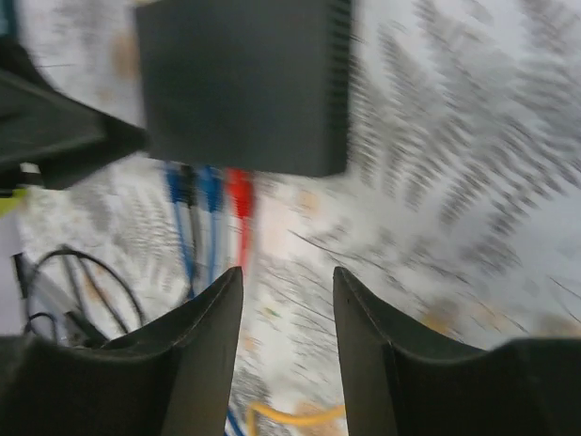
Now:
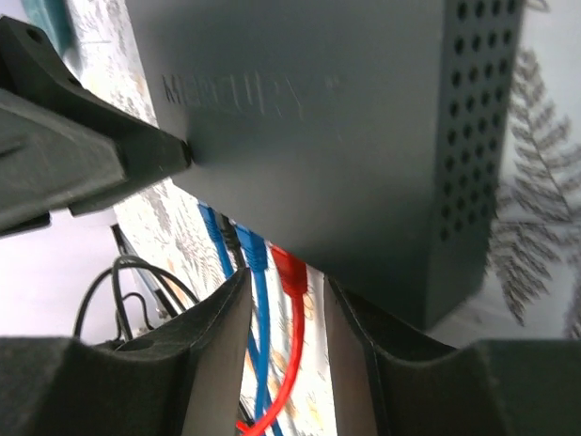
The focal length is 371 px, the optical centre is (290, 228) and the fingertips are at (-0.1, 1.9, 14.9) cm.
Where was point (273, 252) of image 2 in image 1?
[229, 187]
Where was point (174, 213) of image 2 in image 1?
[117, 208]
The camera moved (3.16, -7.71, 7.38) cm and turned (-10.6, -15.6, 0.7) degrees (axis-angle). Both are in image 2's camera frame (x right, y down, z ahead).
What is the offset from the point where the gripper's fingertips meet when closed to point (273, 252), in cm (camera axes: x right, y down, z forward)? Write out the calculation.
In image 1: (229, 187)
Lens distortion: small
Without the rotation = (229, 187) rotated by (10.6, 15.6, -0.7) degrees = (330, 116)
Shift in y = 116 − 252 = -136 px
Pixels from centre = 116 − 228 = -112 px
Depth = (focal length × move down − pixels from centre × move ahead) ÷ shift = (371 × (-7.71) − (-112) × 7.38) ÷ (-136) = (-2860.41 − (-826.56)) ÷ (-136) = -2033.85 ÷ (-136) = 15.0 cm
Right of the camera = (x − centre x) × depth ÷ focal length = (273 − 290) × 15.0 ÷ 371 = -0.7 cm
Down from the camera = (y − centre y) × depth ÷ focal length = (252 − 228) × 15.0 ÷ 371 = 1.0 cm
Offset = (right, down, depth) − fingertips = (-0.7, 1.0, 15.0) − (-0.1, 1.9, 14.9) = (-0.6, -0.9, 0.1) cm
Would closing now pinch that exact spot? maybe
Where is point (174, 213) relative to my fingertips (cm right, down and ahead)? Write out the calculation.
In image 1: (117, 208)
Lens distortion: small
Without the rotation = (117, 208) rotated by (10.6, 15.6, -0.7) degrees = (225, 143)
Shift in y = 143 − 213 = -70 px
Pixels from centre = 143 − 228 = -85 px
Depth = (focal length × move down − pixels from centre × move ahead) ÷ shift = (371 × (-7.71) − (-85) × 7.38) ÷ (-70) = (-2860.41 − (-627.3)) ÷ (-70) = -2233.11 ÷ (-70) = 31.9 cm
Right of the camera = (x − centre x) × depth ÷ focal length = (174 − 290) × 31.9 ÷ 371 = -10.0 cm
Down from the camera = (y − centre y) × depth ÷ focal length = (213 − 228) × 31.9 ÷ 371 = -1.3 cm
Offset = (right, down, depth) − fingertips = (-10.0, -1.3, 31.9) − (-0.1, 1.9, 14.9) = (-9.9, -3.2, 17.0) cm
Would closing now pinch that exact spot? no
